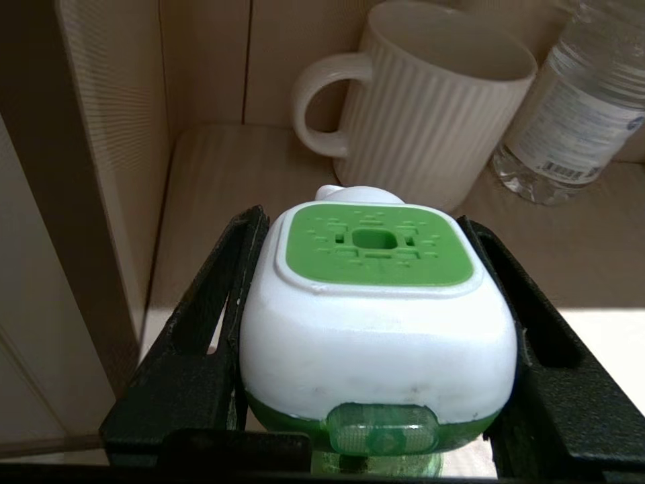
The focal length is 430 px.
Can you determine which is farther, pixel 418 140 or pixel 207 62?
pixel 207 62

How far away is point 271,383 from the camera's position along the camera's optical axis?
0.233 feet

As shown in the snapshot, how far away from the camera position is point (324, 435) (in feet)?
0.233

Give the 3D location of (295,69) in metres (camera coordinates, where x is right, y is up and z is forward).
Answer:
(-0.019, 0.117, 0.295)

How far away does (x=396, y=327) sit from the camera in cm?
7.0

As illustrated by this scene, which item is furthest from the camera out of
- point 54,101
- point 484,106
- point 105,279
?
point 484,106

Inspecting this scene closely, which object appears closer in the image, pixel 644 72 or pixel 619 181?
pixel 644 72

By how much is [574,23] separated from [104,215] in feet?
0.937

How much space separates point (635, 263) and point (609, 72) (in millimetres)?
132

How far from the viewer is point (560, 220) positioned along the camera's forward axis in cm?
31.6

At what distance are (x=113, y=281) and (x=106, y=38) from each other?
8.0cm

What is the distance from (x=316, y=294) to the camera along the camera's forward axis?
73 millimetres

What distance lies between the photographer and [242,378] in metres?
0.077

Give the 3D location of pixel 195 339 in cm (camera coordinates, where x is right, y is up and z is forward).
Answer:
(-2.4, -1.8, 8.1)

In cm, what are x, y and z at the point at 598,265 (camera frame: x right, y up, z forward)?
(18.6, -1.6, 28.9)

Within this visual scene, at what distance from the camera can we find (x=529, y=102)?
293mm

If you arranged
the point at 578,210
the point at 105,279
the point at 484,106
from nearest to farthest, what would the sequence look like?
the point at 105,279, the point at 484,106, the point at 578,210

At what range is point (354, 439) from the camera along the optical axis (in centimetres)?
6.7

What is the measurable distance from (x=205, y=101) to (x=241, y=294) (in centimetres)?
25.1

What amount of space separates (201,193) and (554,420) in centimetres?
23.7

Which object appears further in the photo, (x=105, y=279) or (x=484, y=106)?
(x=484, y=106)

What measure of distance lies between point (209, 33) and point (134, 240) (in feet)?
0.531

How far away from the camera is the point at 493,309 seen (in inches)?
2.96
